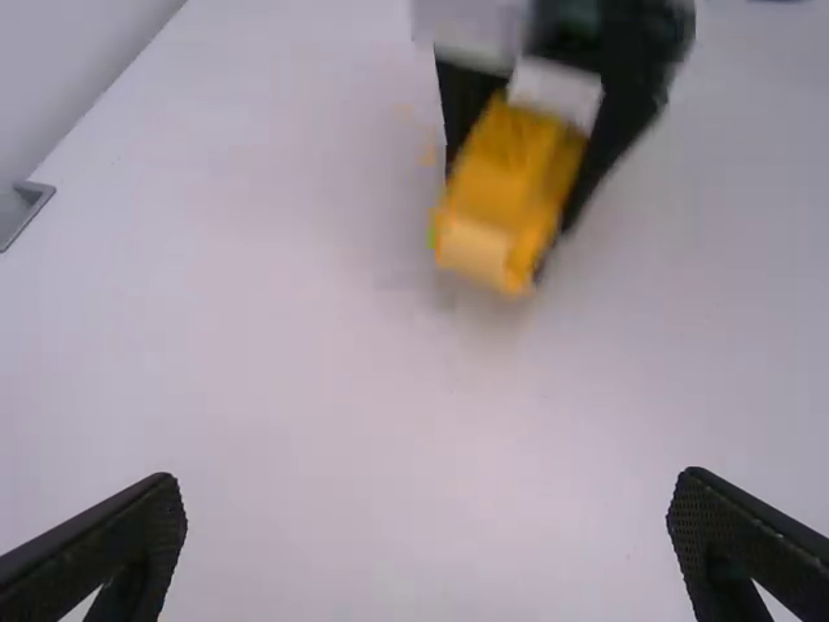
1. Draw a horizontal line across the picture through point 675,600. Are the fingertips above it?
Yes.
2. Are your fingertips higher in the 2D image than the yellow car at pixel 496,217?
No.
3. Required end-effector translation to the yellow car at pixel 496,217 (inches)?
Right 1.2 in, then up 0.5 in, then forward 5.9 in.
